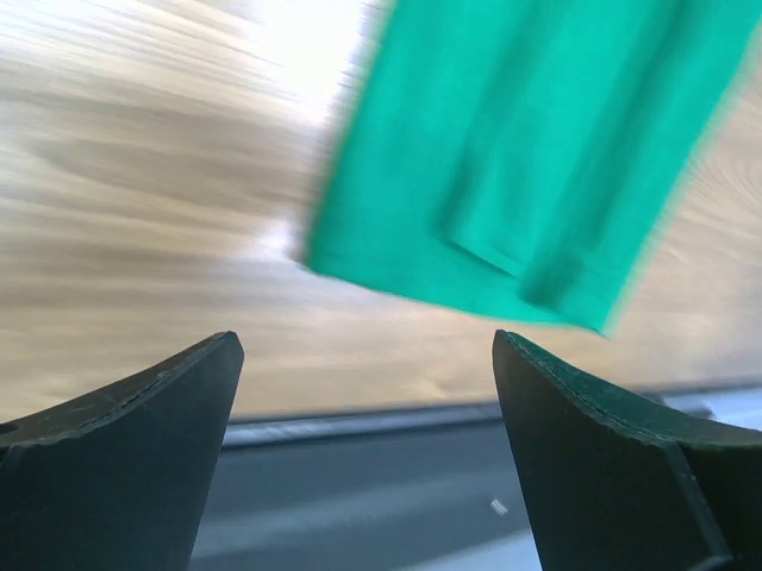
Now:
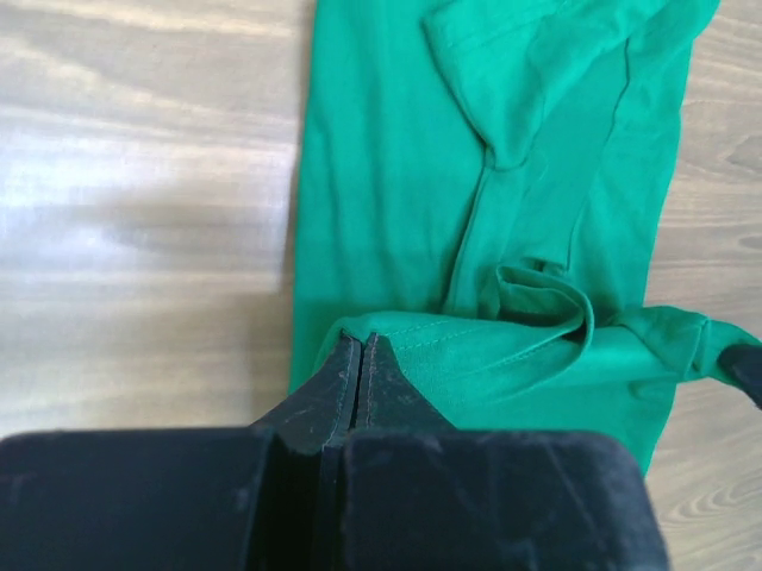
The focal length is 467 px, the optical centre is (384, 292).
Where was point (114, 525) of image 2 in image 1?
on the gripper
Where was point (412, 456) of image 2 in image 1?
on the gripper
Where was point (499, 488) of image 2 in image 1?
on the gripper
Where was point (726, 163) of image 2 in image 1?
out of view
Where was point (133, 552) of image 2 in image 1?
on the gripper
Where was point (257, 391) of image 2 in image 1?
out of view
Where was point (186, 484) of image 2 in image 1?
on the gripper
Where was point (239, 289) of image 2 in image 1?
out of view
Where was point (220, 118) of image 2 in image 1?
out of view
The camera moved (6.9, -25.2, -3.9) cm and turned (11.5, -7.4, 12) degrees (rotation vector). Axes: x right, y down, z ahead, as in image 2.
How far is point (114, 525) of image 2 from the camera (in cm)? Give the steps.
Match in image 1: it moves with the camera, so can't triangulate
Depth by eye ~ 3.0 cm
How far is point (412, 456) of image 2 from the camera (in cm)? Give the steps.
Match in image 1: it moves with the camera, so can't triangulate
Depth by eye ~ 3.3 cm
